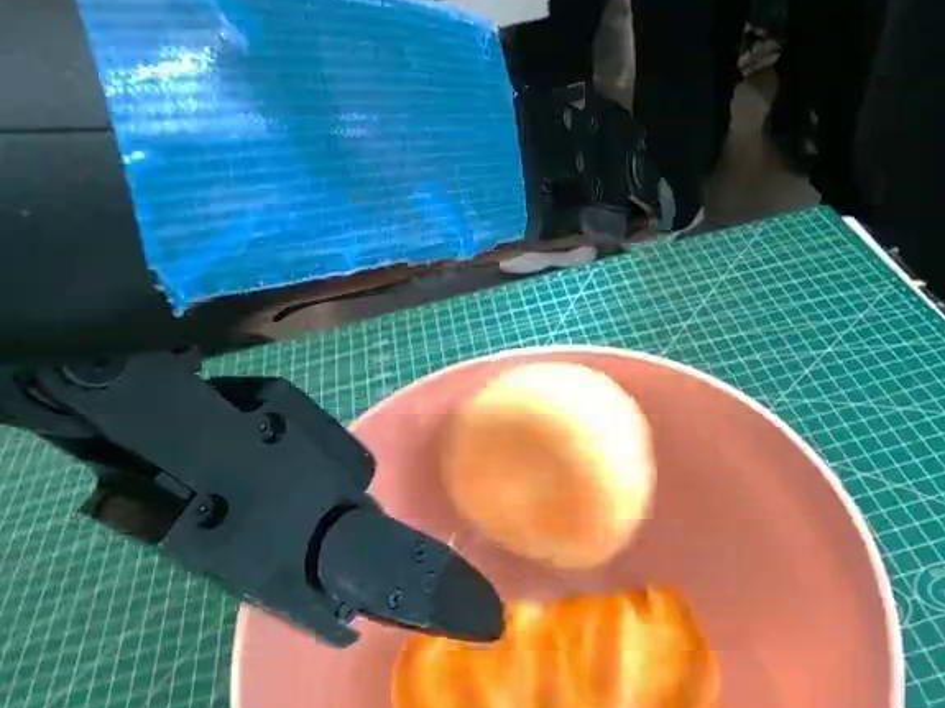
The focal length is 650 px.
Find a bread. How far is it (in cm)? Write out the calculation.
Location: (559, 682)
Endpoints: (393, 671), (719, 671)
Apparent size = 719 - 393 = 326 px
Actual size ≈ 11.0 cm
Distance from the camera = focal length × actual size / apparent size = 650 × 11.0 / 326 = 21.9 cm
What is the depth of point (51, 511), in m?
0.361
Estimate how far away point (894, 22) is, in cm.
50.9
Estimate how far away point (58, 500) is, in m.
0.366
